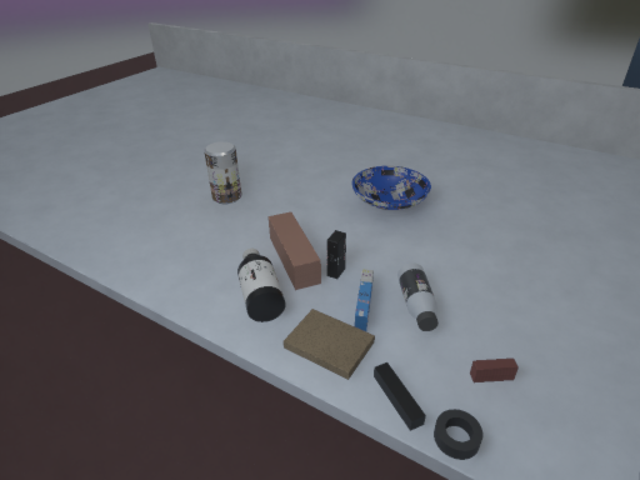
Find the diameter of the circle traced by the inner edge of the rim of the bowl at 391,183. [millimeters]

159

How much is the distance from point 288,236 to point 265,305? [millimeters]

159

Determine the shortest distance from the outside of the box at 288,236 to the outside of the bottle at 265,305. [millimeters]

26

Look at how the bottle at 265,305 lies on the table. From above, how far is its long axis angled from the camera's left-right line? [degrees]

73

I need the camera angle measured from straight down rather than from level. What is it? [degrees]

54

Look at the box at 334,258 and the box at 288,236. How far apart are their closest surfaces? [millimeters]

17

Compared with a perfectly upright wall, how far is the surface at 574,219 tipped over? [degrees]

90

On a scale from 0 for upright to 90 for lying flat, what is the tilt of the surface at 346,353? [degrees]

90

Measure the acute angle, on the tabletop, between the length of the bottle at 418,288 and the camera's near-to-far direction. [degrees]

3

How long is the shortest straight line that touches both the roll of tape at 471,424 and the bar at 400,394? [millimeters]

13

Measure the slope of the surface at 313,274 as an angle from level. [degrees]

90

